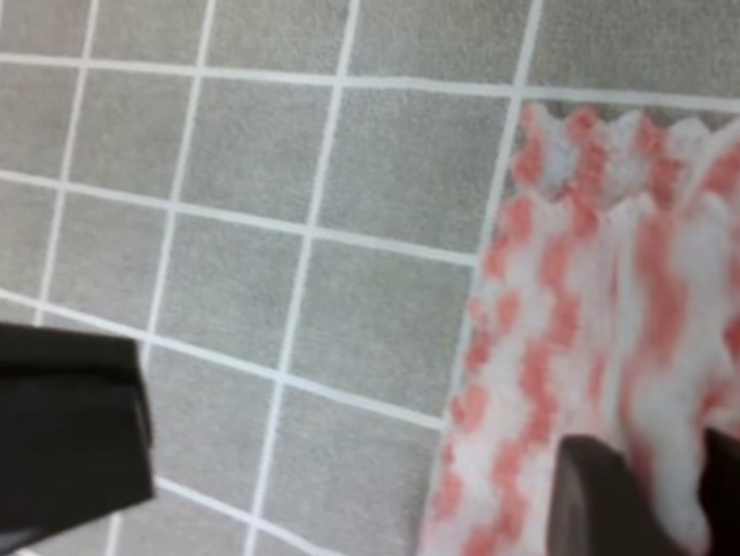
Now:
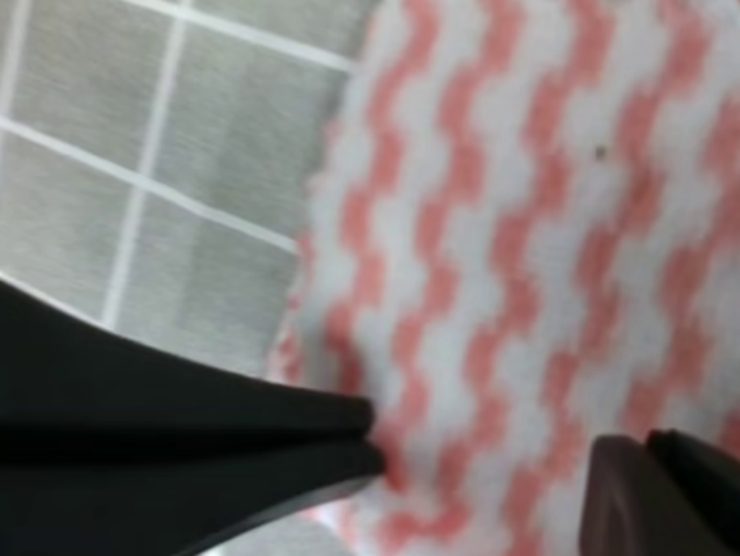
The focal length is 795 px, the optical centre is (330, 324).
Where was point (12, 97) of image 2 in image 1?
[163, 317]
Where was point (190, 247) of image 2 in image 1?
[330, 431]
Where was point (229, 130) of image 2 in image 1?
[363, 325]
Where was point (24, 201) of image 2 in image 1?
[172, 406]
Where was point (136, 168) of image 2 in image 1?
[277, 366]
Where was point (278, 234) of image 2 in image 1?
[414, 411]
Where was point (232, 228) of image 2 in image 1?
[370, 411]
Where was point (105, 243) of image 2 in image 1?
[249, 436]
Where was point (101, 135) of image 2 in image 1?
[244, 341]
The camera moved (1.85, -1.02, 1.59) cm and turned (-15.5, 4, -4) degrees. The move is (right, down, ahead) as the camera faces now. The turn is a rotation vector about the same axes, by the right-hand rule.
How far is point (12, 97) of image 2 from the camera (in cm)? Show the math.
Match in image 1: (163, 317)
Lens distortion: small
With the camera's turn undone = (163, 317) rotated by (15.5, -4, 4) degrees = (104, 79)
Disparity in x = 104 − 12 = 92 px
Pixels from centre = 104 − 330 = -226 px
Depth = (focal length × move right − pixels from centre × move ahead) ÷ disparity = (795 × 1.85 − (-226) × 1.59) ÷ 92 = (1470.75 − (-359.34)) ÷ 92 = 1830.09 ÷ 92 = 19.9 cm
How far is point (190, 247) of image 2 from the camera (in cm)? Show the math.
Match in image 1: (330, 431)
Lens distortion: small
With the camera's turn undone = (330, 431) rotated by (15.5, -4, 4) degrees = (274, 212)
Disparity in x = 274 − 190 = 84 px
Pixels from centre = 274 − 330 = -56 px
Depth = (focal length × move right − pixels from centre × move ahead) ÷ disparity = (795 × 1.85 − (-56) × 1.59) ÷ 84 = (1470.75 − (-89.04)) ÷ 84 = 1559.79 ÷ 84 = 18.6 cm
